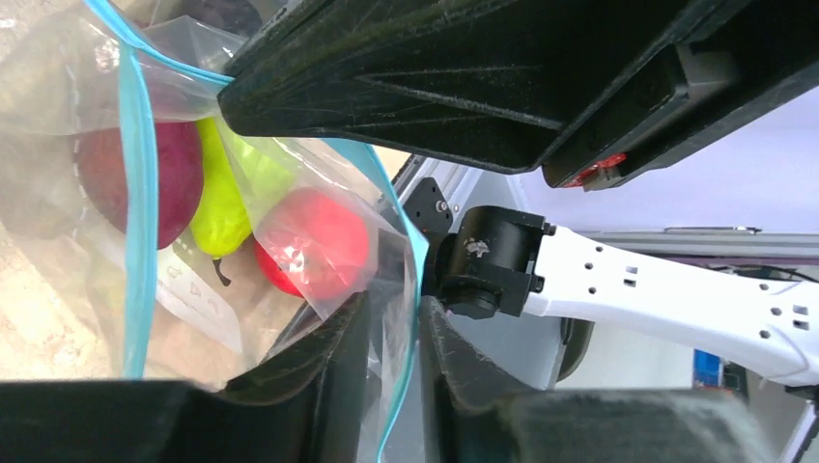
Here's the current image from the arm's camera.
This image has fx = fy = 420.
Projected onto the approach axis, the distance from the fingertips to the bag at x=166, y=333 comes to 0.043 m.
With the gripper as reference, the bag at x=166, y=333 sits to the left.
